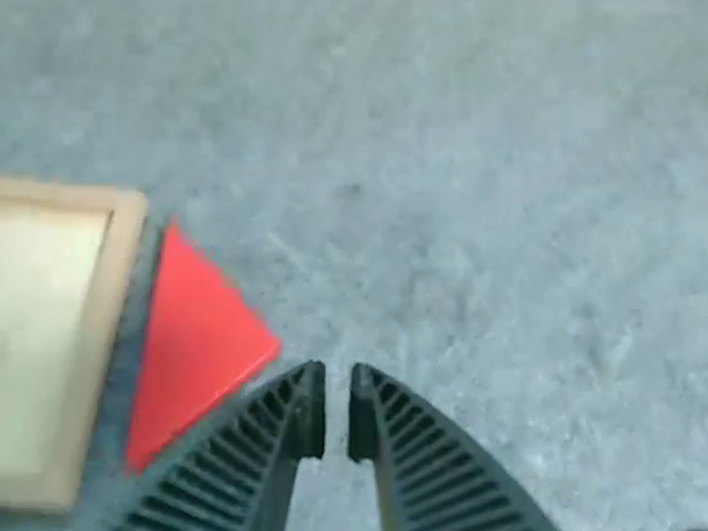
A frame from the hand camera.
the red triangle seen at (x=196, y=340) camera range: 21.9 cm
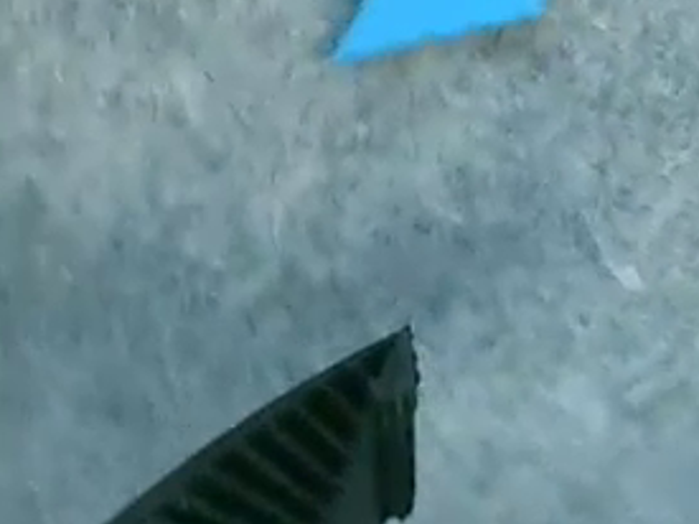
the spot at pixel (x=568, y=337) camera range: 19.8 cm
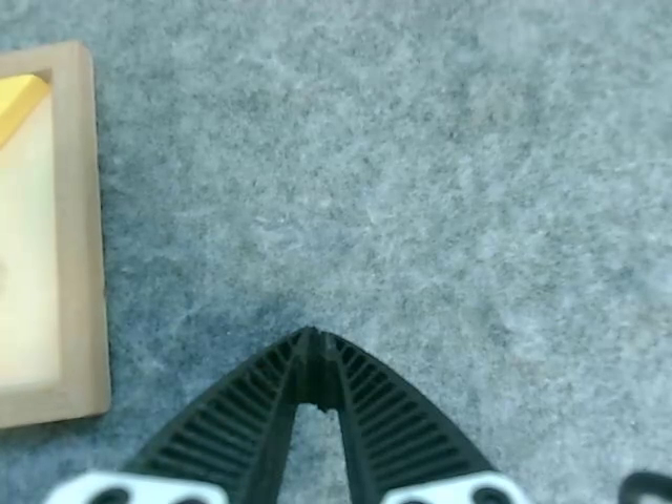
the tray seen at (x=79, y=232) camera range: 14.4 cm
